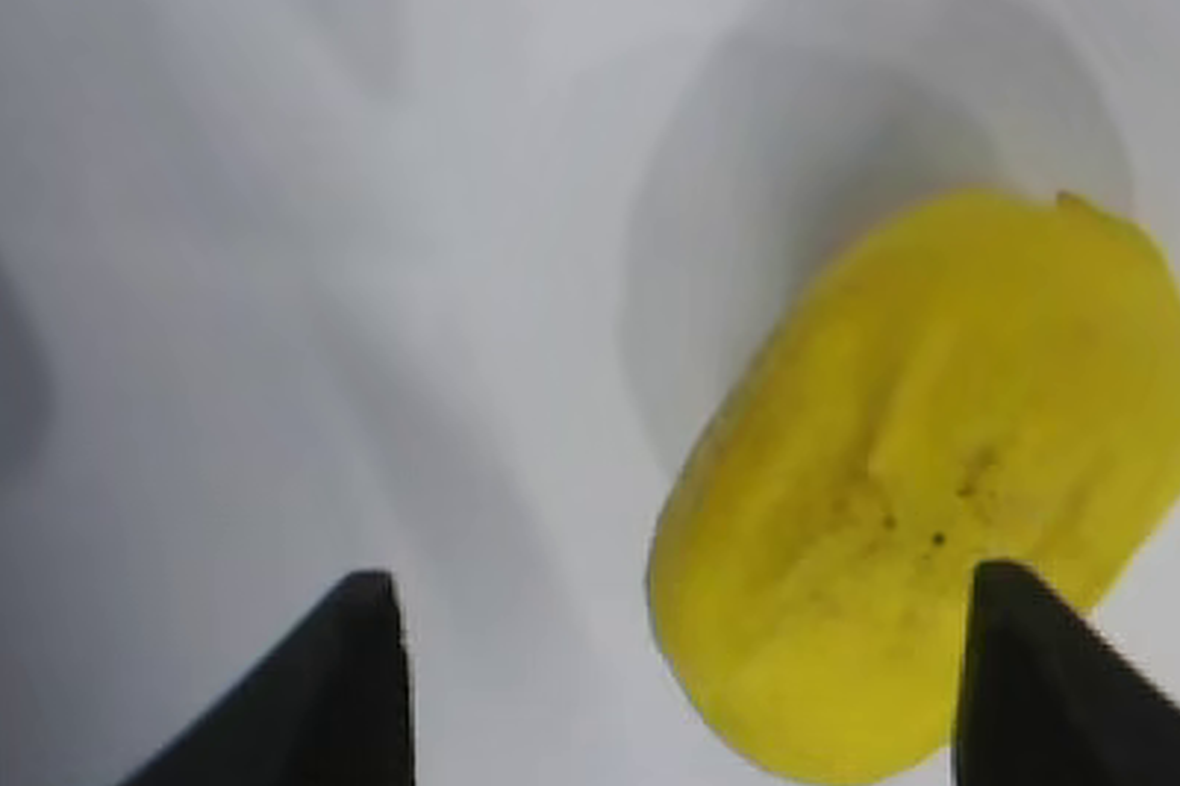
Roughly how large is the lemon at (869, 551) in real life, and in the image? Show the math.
True size ~ 7.0 cm
Edge pixels: (724, 741), (1122, 222)
Size in the image = sqrt((1122 - 724)**2 + (741 - 222)**2) = 654 px
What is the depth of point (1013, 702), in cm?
10.0
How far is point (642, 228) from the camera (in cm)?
18.0
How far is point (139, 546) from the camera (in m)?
0.215
